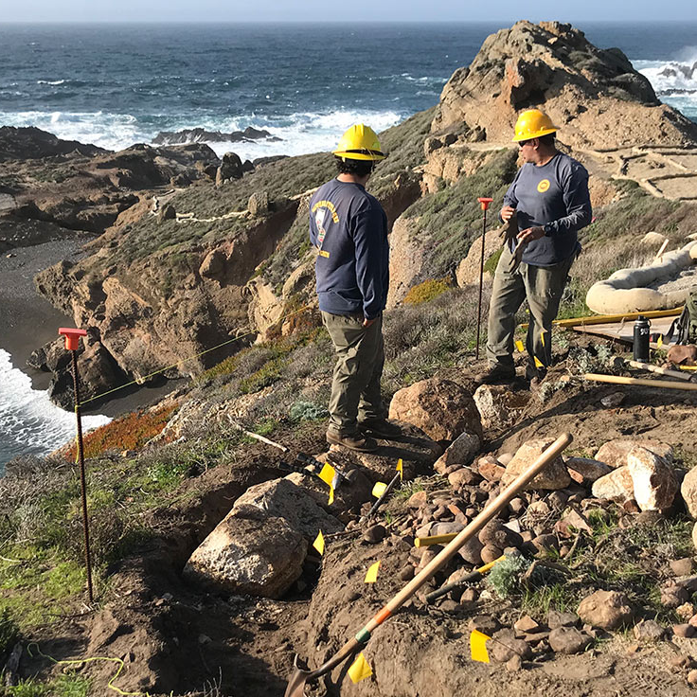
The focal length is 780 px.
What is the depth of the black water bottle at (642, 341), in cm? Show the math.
Edges: (643, 315), (640, 362)
Actual size ≈ 36.4 cm
Size in the image = √((643 - 640)² + (362 - 315)²) = 47 px
Depth = focal length · actual size / size in the image = 780 · 36.4 / 47 = 604.1 cm
